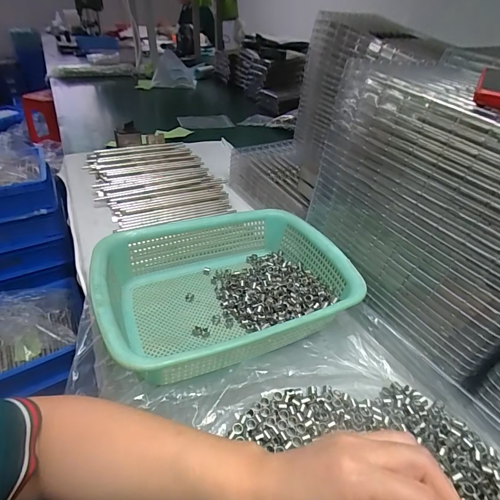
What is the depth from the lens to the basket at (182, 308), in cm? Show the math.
Opposite edges: (98, 328), (353, 264)
Actual size parallel to the image plane ≈ 34.0 cm
Size in pixels = √((353 - 98)² + (328 - 264)²) = 263 px
Focal length ≈ 320 px
Depth = focal length · actual size / size in pixels = 320 · 34.0 / 263 = 41.4 cm
